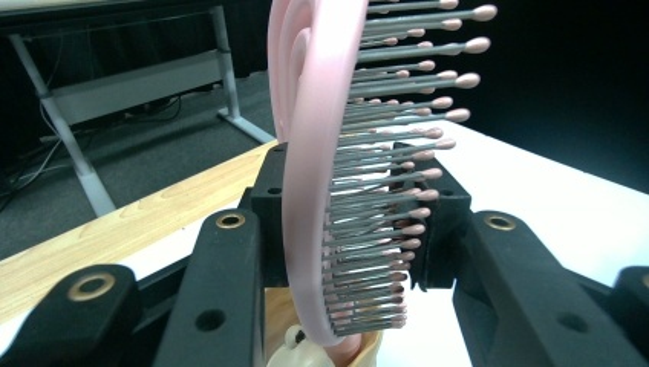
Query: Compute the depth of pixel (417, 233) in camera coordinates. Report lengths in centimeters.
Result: 8.7 centimeters.
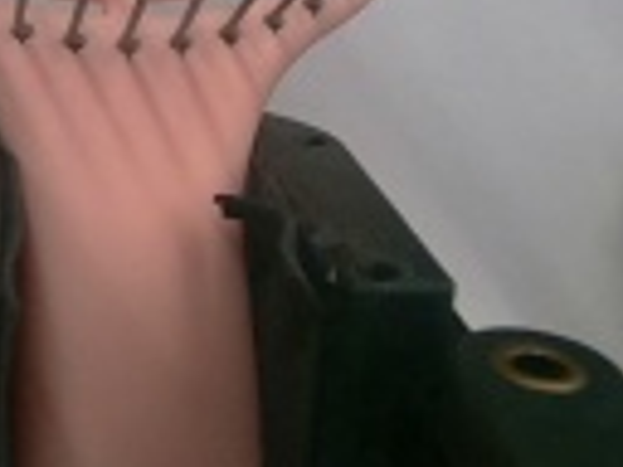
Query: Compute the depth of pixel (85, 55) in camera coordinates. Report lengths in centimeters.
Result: 8.8 centimeters.
